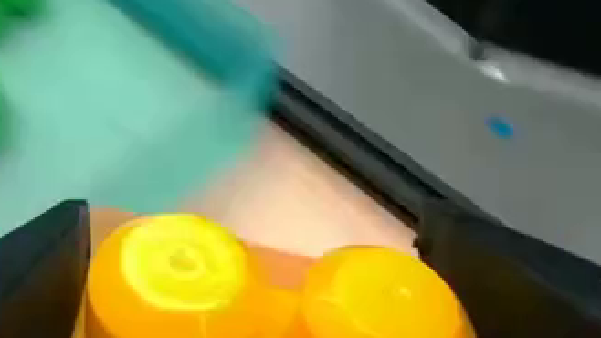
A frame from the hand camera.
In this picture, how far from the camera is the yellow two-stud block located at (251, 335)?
around 9.0 centimeters
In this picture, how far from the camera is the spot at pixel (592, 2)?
around 129.3 centimeters
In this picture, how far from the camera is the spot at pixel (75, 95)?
around 32.6 centimeters
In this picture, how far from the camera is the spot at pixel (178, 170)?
around 26.9 centimeters
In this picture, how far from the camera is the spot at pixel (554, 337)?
around 8.0 centimeters
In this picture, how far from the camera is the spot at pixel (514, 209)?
around 128.1 centimeters
